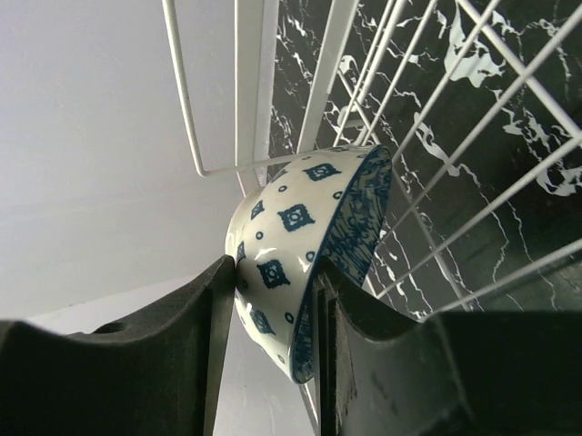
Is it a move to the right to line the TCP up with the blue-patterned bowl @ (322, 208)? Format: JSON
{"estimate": true}
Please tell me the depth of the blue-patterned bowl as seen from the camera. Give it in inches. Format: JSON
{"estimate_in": 5.1}
